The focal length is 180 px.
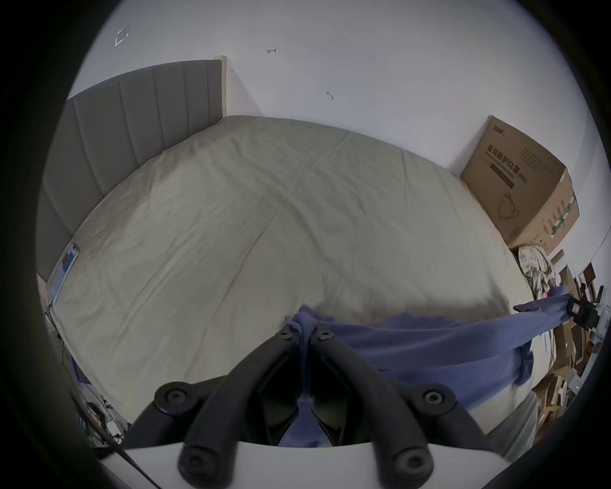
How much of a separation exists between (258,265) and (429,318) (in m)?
0.279

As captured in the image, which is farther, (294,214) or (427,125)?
(427,125)

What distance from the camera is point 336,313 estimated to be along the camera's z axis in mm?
225

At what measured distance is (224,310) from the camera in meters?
0.204

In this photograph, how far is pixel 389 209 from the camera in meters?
0.393

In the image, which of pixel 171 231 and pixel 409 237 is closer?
pixel 171 231

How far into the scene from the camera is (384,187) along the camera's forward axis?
45.5cm

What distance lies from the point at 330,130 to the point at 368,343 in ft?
2.883

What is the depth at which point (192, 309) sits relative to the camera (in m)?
0.195

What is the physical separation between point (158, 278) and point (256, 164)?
0.360 metres

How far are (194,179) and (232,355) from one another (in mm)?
391

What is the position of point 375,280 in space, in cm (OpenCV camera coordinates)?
(10.8, 5.6, 26.5)

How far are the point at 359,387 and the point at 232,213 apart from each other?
0.321 meters

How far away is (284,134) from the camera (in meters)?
0.623

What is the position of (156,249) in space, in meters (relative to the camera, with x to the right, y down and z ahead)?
(-0.253, 0.008, 0.237)

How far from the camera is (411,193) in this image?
472 mm

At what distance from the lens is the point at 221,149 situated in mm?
484

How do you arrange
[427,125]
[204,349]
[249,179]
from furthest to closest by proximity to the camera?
[427,125] → [249,179] → [204,349]

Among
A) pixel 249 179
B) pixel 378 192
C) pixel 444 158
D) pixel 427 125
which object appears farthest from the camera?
pixel 444 158

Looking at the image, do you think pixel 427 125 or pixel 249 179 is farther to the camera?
pixel 427 125

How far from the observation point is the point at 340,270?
10.56 inches

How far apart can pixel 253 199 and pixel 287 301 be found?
216 mm

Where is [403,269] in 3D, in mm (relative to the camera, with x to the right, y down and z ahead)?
(171, 43, 287)
